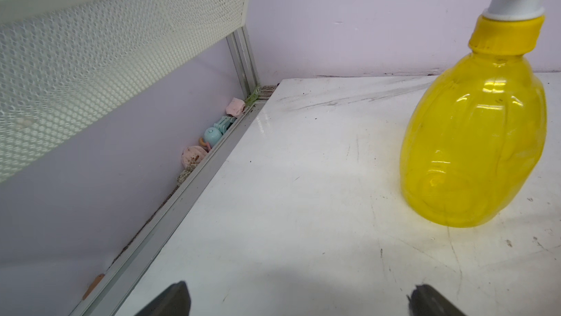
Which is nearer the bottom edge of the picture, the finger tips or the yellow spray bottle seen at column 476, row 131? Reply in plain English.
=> The finger tips are nearer the bottom of the picture than the yellow spray bottle seen at column 476, row 131.
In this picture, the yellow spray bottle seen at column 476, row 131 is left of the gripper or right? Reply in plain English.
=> To reach the yellow spray bottle seen at column 476, row 131, the hand has to go right.
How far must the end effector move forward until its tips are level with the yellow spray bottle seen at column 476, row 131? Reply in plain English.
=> The along-axis distance from the fingertips to the yellow spray bottle seen at column 476, row 131 works out to 3 inches.
